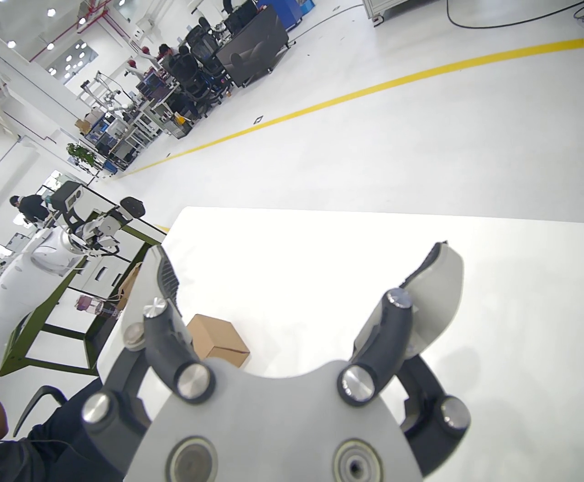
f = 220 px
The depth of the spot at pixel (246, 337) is 39 centimeters.
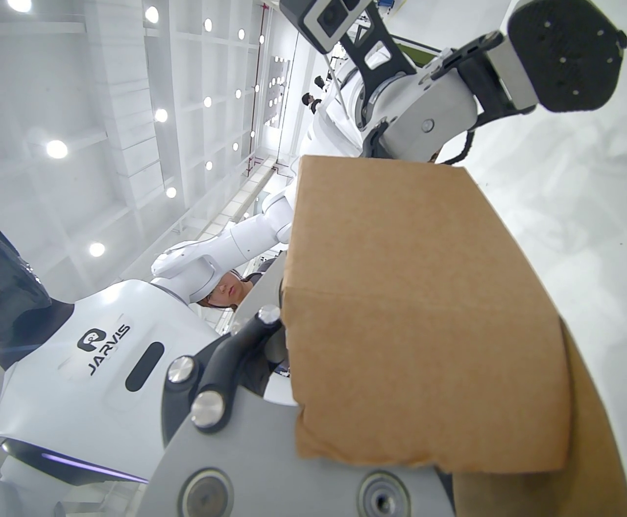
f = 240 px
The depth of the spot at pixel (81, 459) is 24 centimeters.
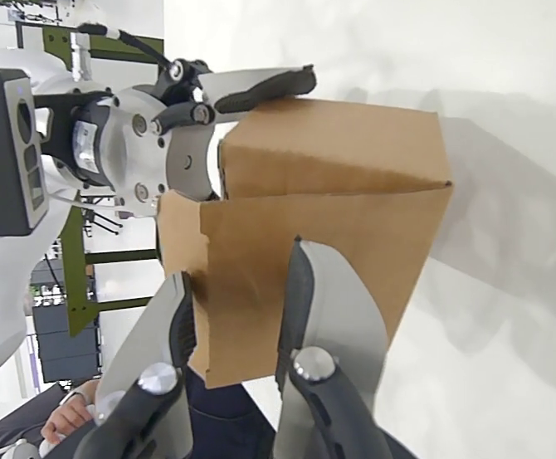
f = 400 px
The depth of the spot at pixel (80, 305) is 93 centimeters.
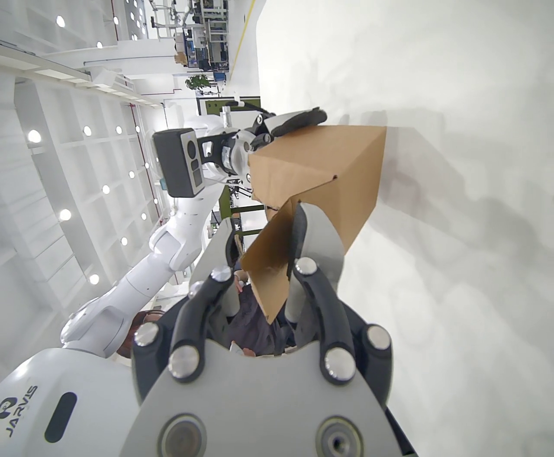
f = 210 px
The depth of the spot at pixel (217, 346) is 6 centimeters.
